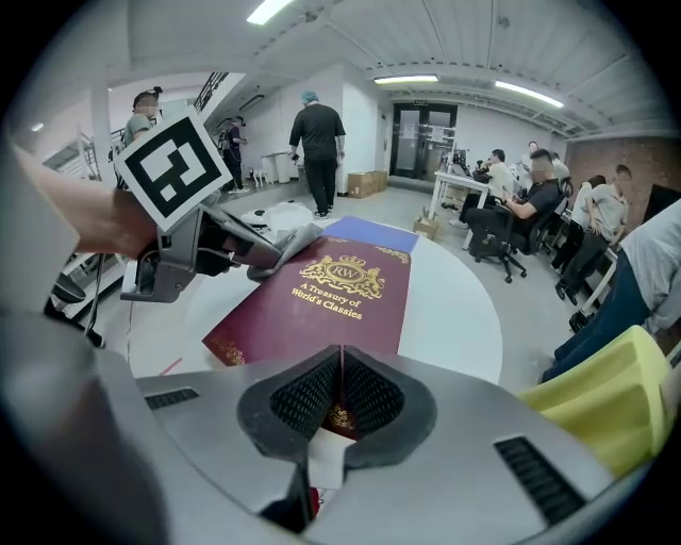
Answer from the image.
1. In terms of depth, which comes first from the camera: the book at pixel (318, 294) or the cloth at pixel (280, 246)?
the book
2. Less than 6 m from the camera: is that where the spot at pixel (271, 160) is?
yes
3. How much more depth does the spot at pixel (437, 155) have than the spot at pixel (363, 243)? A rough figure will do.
about 3.31 m
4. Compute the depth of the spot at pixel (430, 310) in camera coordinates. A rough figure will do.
about 0.21 m
